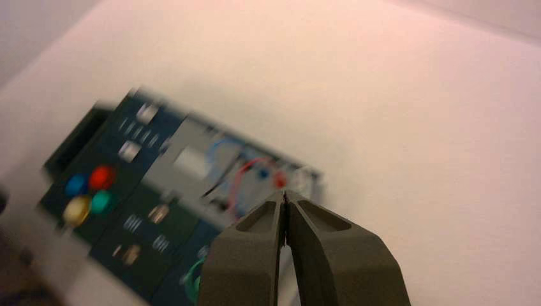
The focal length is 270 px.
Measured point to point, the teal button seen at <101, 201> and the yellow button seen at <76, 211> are 34 mm apart.
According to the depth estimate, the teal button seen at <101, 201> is 330 mm from the camera.
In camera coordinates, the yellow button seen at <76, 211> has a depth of 331 mm.
